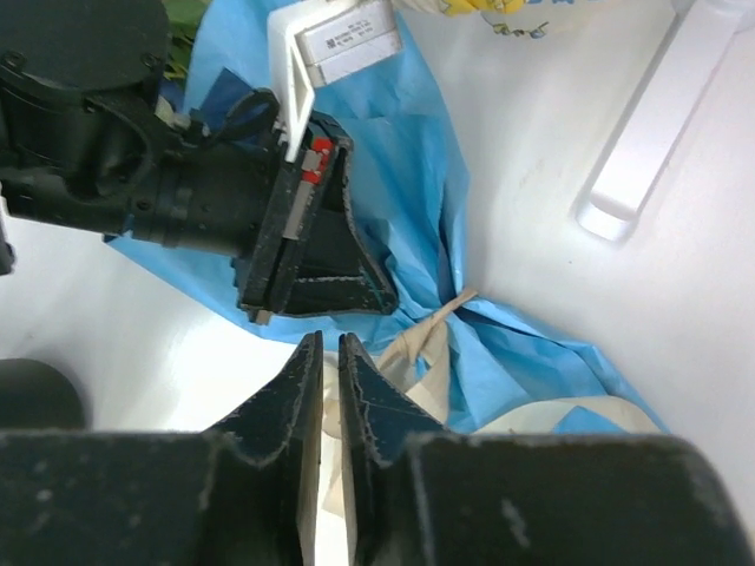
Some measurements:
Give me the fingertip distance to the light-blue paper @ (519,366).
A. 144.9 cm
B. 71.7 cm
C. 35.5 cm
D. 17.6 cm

D

